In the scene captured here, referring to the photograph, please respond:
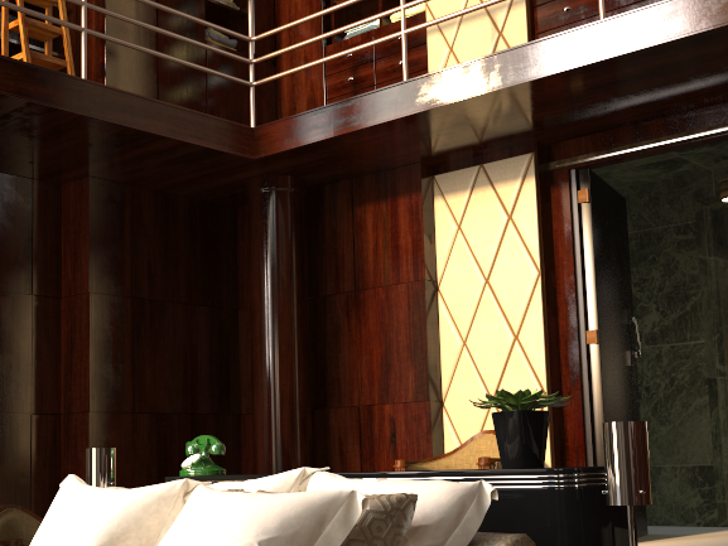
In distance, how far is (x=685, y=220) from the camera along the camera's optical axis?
6.59 m

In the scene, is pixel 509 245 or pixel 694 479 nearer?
pixel 509 245

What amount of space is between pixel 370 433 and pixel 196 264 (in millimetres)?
1406

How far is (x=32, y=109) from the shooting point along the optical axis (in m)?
4.69

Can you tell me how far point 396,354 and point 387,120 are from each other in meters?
1.28

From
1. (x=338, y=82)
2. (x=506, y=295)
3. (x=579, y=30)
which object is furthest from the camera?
(x=338, y=82)

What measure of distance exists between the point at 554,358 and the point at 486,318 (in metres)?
0.39

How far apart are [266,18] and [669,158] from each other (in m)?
2.46

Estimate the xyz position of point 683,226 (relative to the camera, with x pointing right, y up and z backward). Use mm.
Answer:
(1858, 270, -6597)

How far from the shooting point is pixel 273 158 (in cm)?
557

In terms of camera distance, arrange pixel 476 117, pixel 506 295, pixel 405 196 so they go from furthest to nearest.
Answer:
pixel 405 196 > pixel 506 295 > pixel 476 117

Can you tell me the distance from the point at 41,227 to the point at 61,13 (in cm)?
109

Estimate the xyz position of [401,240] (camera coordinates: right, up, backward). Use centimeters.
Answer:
(19, 17, -576)

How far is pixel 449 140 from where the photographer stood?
5.39 meters

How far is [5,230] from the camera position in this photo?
221 inches

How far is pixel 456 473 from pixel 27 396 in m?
3.36

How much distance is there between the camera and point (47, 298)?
5.75 meters

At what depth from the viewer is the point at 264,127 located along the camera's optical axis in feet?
18.2

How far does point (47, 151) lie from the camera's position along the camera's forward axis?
17.4 feet

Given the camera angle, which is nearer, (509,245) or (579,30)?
(579,30)

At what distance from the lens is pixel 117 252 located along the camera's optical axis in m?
5.85

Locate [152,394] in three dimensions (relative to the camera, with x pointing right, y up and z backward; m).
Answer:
(-1.13, -0.64, -5.89)

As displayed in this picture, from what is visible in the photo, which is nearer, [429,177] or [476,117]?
[476,117]
